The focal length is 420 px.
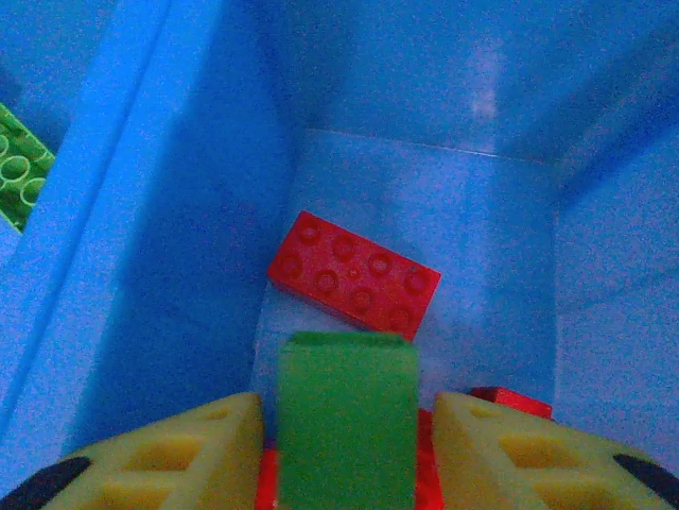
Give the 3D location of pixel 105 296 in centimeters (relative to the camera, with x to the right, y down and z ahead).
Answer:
(-4.2, 0.7, 7.3)

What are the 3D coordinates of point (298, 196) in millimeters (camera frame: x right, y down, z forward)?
(-20, -30, 197)

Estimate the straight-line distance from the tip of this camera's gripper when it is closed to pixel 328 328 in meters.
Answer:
0.086

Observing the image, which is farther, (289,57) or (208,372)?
(289,57)

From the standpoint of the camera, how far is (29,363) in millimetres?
68

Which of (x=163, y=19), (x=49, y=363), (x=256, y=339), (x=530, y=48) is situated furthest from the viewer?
(x=256, y=339)

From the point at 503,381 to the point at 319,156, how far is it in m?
0.131

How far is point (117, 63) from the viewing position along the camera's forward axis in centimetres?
8.7

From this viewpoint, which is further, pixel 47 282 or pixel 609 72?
pixel 609 72

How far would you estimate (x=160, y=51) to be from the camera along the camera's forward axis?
0.292ft

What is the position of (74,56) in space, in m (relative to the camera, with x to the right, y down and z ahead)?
(-0.121, -0.092, 0.187)

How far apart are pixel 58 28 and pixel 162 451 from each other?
0.187 meters

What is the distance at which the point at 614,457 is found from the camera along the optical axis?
6.2 centimetres

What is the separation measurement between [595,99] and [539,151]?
1.43 inches

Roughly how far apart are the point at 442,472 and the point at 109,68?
11.0 centimetres

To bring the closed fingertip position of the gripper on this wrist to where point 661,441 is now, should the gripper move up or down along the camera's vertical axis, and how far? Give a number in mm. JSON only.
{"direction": "down", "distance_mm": 19}

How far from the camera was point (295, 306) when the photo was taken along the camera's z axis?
7.15 inches

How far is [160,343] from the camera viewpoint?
9.2cm

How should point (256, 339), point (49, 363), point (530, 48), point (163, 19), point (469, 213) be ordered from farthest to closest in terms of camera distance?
point (469, 213) → point (256, 339) → point (530, 48) → point (163, 19) → point (49, 363)

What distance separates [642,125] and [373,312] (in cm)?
12.4

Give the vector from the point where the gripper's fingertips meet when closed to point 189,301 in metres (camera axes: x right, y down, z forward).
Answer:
(-0.040, -0.024, 0.011)

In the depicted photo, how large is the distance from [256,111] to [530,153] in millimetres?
136

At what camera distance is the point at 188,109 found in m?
0.089

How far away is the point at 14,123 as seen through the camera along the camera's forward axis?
18.5 cm

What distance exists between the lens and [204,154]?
0.329 ft

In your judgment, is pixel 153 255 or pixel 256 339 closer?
pixel 153 255

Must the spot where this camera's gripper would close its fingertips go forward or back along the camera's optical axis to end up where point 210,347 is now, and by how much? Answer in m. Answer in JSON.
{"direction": "forward", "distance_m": 0.029}
